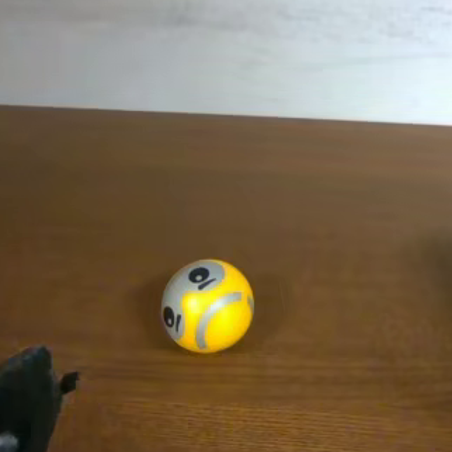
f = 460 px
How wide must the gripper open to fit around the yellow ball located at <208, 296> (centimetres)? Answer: 6 cm
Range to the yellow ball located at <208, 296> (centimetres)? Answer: 27 cm
